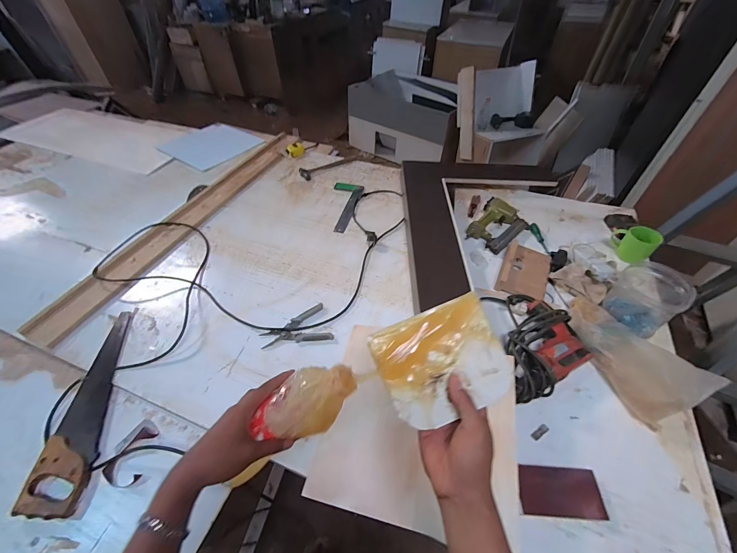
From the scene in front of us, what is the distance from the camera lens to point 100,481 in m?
0.659

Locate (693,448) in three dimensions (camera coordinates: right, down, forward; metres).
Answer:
(0.687, 0.364, 0.663)

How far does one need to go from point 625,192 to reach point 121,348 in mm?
2703

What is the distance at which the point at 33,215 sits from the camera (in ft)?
4.387

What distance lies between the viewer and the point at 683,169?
1776mm

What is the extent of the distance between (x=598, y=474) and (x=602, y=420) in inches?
4.63

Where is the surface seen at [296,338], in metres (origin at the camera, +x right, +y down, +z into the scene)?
(-0.197, 0.167, 0.856)

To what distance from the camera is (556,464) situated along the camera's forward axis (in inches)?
25.42

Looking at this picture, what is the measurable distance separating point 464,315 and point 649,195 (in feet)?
7.530

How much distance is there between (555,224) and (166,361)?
4.495 feet

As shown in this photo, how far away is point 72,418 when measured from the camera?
29.57 inches

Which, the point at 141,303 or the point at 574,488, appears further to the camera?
the point at 141,303

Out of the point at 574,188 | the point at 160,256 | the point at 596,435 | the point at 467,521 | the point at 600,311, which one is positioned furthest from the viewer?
the point at 574,188

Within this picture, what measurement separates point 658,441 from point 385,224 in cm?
95.5

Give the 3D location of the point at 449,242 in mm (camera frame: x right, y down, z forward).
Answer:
(264, -112, 1022)

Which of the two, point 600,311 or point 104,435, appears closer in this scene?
point 104,435

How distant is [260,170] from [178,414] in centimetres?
115.8

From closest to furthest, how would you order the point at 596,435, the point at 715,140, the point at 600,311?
the point at 596,435, the point at 600,311, the point at 715,140

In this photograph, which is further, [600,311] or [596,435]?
[600,311]

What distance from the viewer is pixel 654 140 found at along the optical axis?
6.047 feet

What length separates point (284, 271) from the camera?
1035mm

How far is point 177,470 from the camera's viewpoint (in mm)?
373

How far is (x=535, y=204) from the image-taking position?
4.278ft
